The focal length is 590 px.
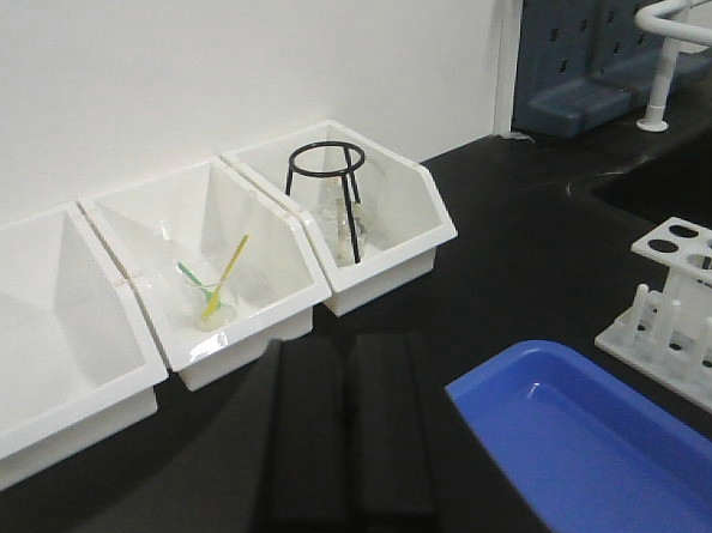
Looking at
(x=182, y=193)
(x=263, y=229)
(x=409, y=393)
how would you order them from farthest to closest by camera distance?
(x=182, y=193) → (x=263, y=229) → (x=409, y=393)

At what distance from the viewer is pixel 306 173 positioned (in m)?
0.579

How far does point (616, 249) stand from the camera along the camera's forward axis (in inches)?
26.53

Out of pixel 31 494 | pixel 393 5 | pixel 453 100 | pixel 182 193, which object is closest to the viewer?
pixel 31 494

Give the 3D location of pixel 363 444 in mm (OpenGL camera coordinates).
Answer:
(1, -27, -90)

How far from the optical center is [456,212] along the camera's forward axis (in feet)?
2.481

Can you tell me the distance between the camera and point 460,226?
0.729 meters

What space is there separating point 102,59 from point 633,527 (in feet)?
1.923

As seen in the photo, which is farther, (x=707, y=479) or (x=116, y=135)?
(x=116, y=135)

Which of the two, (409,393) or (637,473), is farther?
(637,473)

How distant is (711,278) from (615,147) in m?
0.456

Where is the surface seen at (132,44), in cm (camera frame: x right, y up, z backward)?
(-21.8, 21.7, -56.4)

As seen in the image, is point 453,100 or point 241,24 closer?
point 241,24

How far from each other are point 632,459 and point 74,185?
0.558m

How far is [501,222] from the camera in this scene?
0.732m

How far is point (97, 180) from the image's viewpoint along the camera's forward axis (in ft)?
1.985

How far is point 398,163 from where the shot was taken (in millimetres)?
636

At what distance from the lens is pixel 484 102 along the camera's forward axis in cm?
90.3

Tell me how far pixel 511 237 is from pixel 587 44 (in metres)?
0.443

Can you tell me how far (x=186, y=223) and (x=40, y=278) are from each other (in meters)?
0.158

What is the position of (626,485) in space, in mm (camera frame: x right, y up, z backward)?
(193, -156, -440)

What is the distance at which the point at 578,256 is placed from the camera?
2.187 feet

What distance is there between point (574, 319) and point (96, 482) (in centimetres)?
44.4
